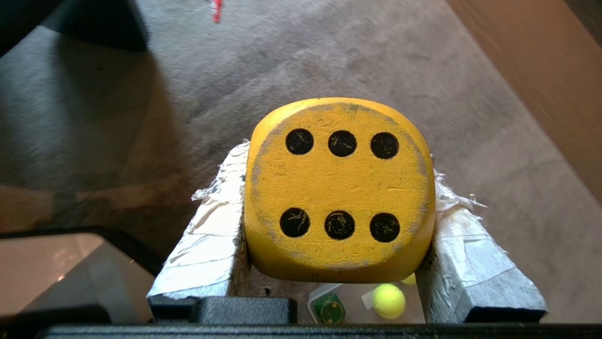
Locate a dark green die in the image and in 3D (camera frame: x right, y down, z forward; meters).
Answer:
[330,308], at (0.060, 0.270, 0.597)

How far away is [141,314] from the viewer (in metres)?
0.39

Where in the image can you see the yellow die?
(338,188)

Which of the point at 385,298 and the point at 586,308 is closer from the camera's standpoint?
the point at 385,298

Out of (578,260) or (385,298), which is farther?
(578,260)

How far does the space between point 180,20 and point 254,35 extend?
0.582 feet

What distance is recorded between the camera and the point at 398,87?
74.2cm

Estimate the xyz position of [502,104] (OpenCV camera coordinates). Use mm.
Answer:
(521, -173, 768)

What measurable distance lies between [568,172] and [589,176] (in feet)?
0.21

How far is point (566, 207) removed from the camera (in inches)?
29.29

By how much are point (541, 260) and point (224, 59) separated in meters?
0.90

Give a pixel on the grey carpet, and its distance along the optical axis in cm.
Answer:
(329, 56), 73.6 cm

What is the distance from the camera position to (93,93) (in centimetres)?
66.6

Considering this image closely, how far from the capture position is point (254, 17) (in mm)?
732

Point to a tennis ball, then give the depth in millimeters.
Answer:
[388,302], 603 millimeters

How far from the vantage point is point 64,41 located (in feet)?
2.22

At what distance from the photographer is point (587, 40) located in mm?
829

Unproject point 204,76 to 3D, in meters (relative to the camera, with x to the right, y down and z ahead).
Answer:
(-0.222, -0.221, 0.696)

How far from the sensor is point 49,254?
0.38 m

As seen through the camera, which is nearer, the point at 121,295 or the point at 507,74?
the point at 121,295

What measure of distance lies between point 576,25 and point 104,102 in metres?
1.25
